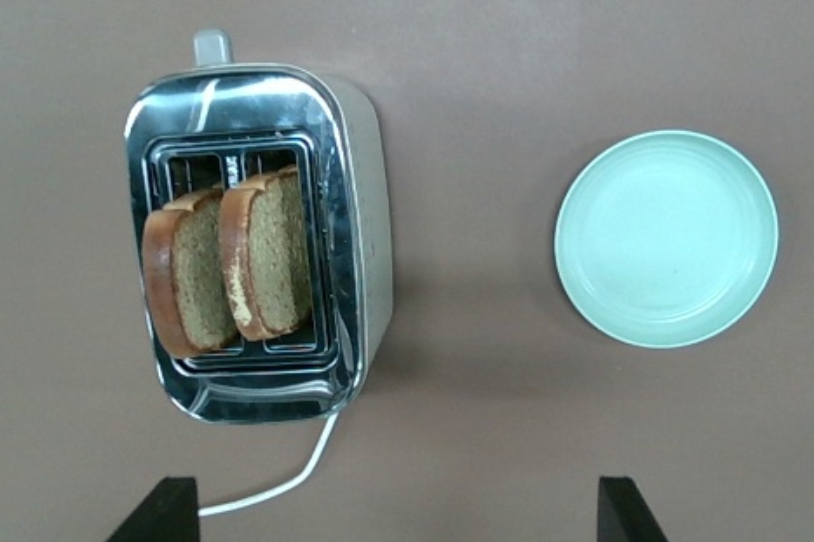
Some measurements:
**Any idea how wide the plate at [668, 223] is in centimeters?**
19.8 centimetres

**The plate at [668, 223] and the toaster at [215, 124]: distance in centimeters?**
39.9 centimetres

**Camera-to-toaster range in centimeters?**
43.8 centimetres

